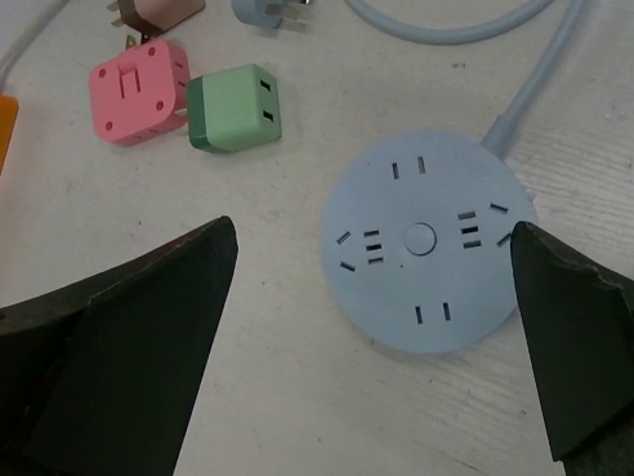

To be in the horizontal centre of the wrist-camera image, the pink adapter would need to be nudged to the right.
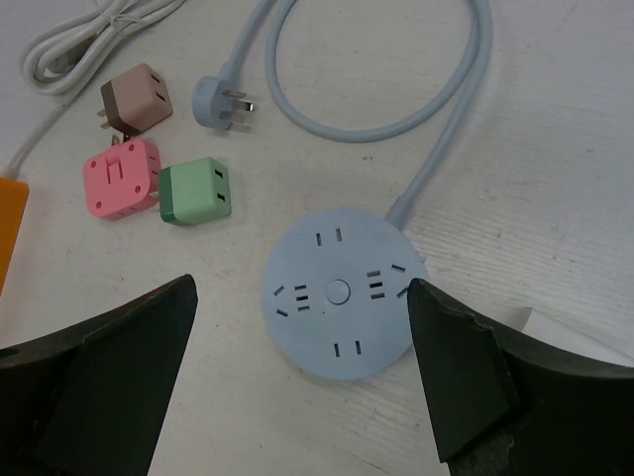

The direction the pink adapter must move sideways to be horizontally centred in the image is right.
